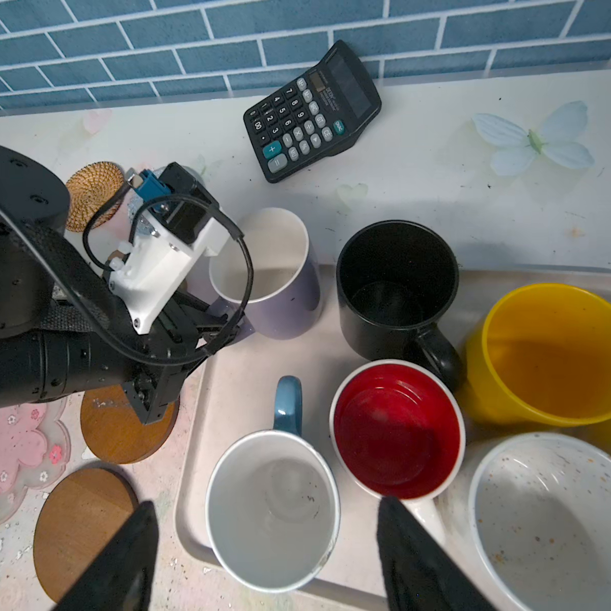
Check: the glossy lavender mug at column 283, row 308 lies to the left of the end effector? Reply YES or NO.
NO.
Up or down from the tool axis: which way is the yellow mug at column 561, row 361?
down
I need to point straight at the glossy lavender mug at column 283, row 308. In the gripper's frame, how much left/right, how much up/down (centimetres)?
1.9 right / 2.7 down
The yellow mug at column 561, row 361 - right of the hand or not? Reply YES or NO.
YES.
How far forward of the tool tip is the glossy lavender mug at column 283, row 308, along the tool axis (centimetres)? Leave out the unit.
18.3
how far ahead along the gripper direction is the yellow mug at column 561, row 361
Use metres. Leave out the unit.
0.153
